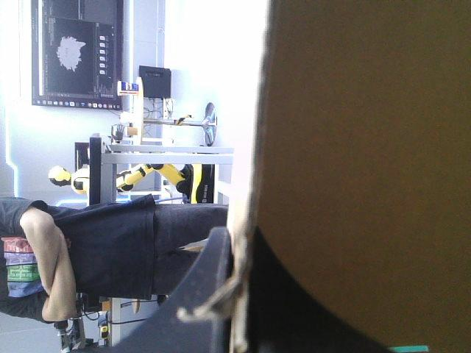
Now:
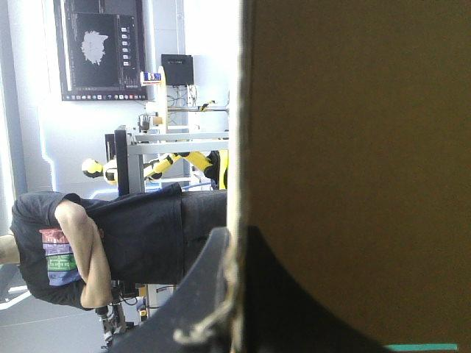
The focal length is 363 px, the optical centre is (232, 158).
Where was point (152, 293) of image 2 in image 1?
[116, 308]
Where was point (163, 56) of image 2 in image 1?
[140, 67]
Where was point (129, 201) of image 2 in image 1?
[100, 210]
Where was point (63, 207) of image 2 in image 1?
[30, 215]
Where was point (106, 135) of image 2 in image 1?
[76, 143]
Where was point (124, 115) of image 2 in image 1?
[97, 124]
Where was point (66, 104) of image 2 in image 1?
[36, 109]
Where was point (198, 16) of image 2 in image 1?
[179, 31]
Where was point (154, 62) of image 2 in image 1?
[132, 73]
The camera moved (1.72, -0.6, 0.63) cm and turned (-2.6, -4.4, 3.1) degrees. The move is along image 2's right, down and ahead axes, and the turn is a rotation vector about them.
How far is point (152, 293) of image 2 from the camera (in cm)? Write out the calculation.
In image 1: (116, 308)
Lens distortion: small
With the camera's turn undone = (116, 308) rotated by (2.6, 4.4, -3.1) degrees = (155, 291)
Parallax in x = 155 - 152 = 3 px, too small to triangulate
Depth ≈ 168.6 cm
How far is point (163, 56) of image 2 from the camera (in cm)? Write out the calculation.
In image 1: (140, 67)
Lens distortion: small
With the camera's turn undone = (140, 67) rotated by (2.6, 4.4, -3.1) degrees = (163, 55)
Parallax in y = 55 - 56 = -1 px, too small to triangulate
Depth ≈ 456.8 cm
